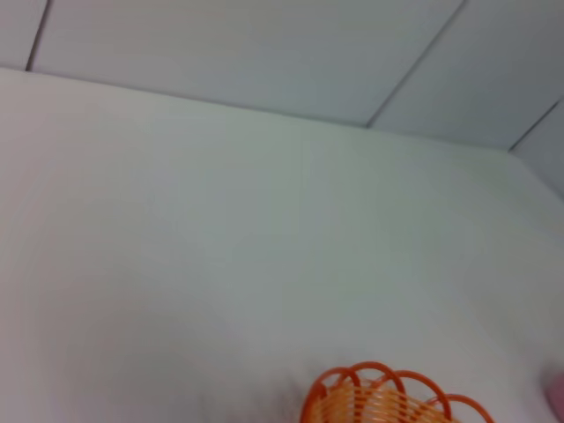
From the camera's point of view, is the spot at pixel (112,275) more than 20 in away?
No
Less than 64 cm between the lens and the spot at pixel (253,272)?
Yes
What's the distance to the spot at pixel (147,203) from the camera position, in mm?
Roughly 338 mm
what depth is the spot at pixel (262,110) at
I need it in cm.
Roughly 50.5 cm
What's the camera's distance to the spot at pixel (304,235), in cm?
Roughly 39.9 cm
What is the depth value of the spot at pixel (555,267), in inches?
Roughly 23.8 in
